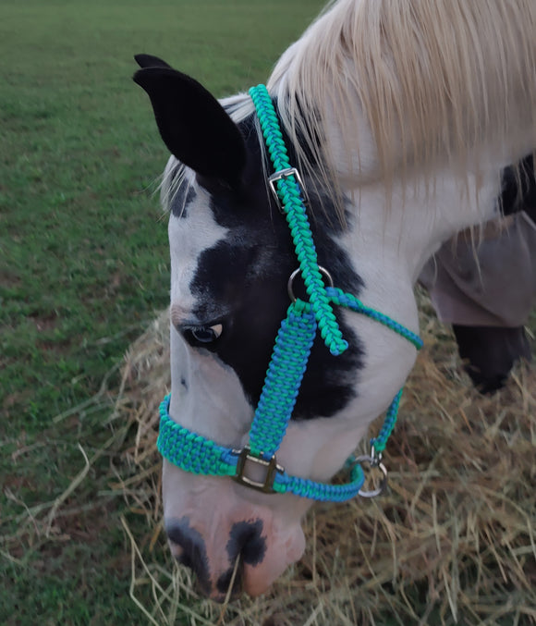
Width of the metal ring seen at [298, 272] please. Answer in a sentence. It's about 5.0 cm across.
